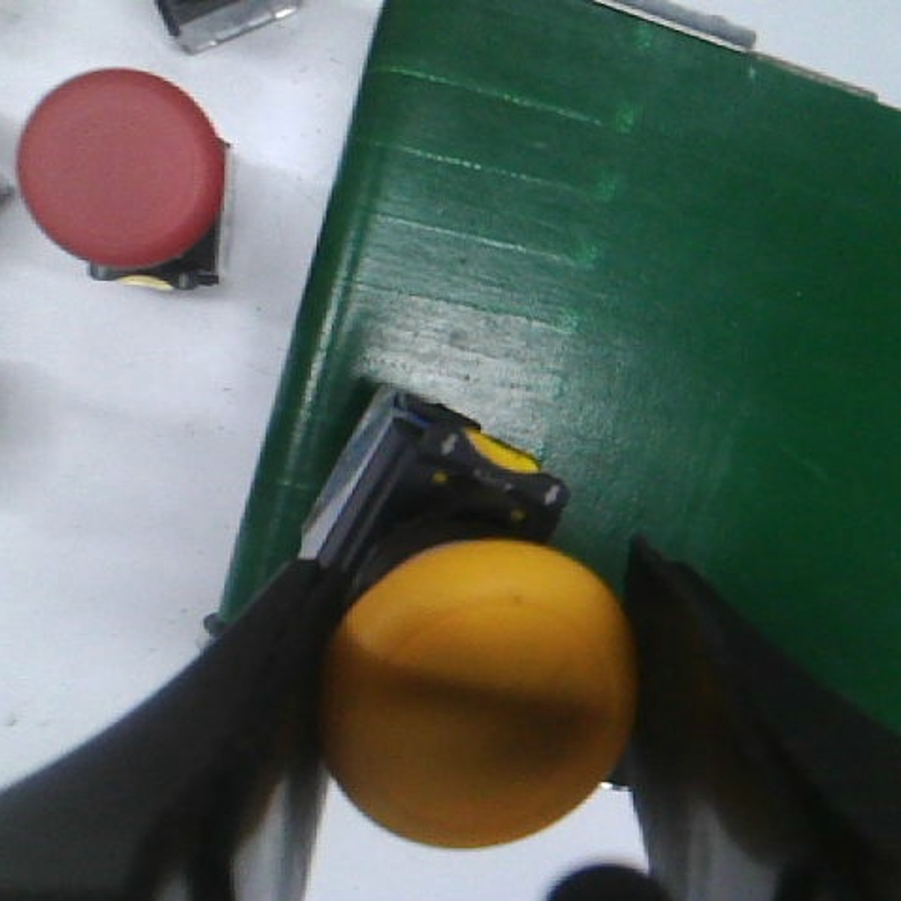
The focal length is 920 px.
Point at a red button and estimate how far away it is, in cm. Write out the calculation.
Pixel: (123, 159)
Opposite edges: (17, 169), (223, 169)
Size in pixels = 223 - 17 = 206 px
Real size ~ 3.8 cm
Depth = focal length * real size / size in pixels = 920 * 3.8 / 206 = 17.0 cm
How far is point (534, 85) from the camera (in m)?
0.195
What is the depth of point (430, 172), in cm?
19.3
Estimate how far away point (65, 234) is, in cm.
18.2
